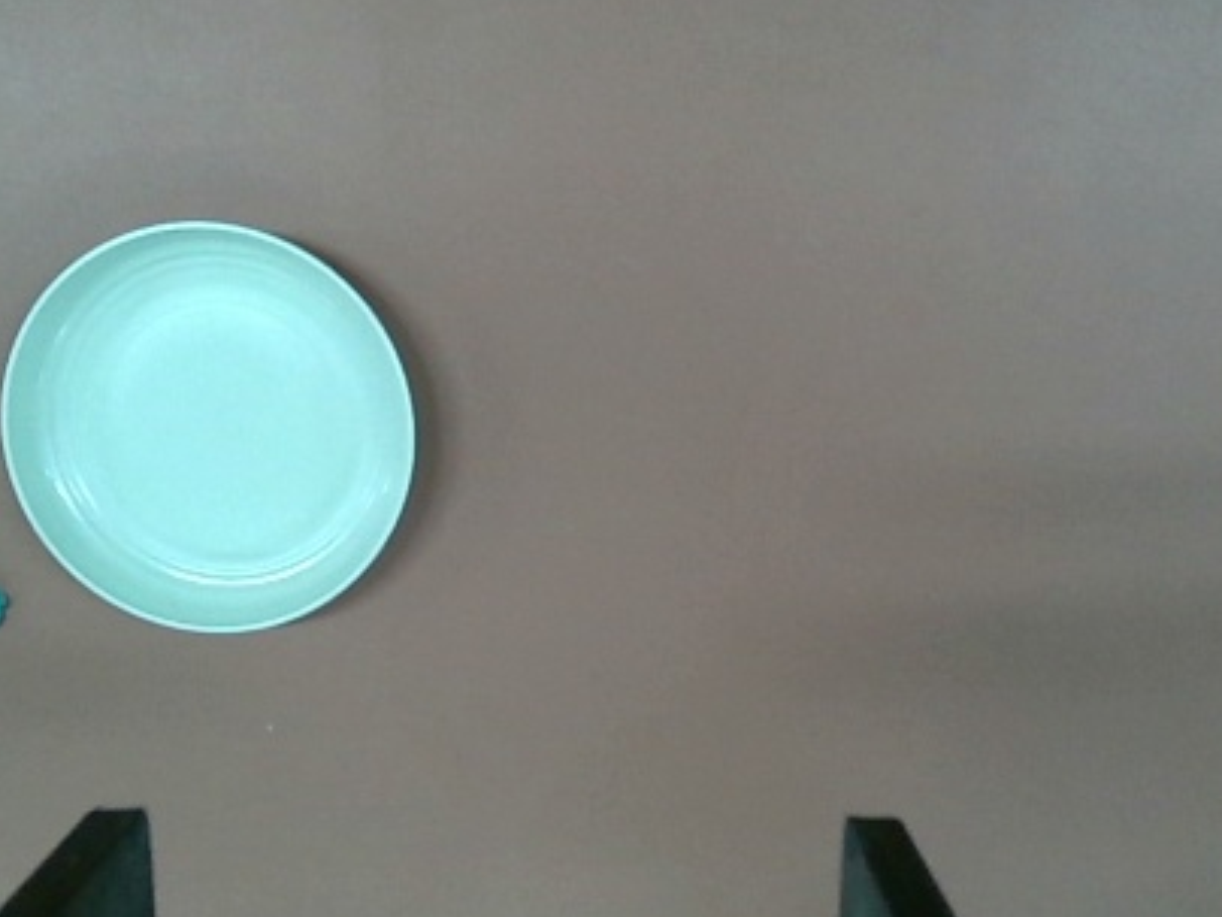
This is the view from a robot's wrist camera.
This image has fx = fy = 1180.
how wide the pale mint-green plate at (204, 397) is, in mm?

197 mm

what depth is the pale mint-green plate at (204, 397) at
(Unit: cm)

57.2 cm

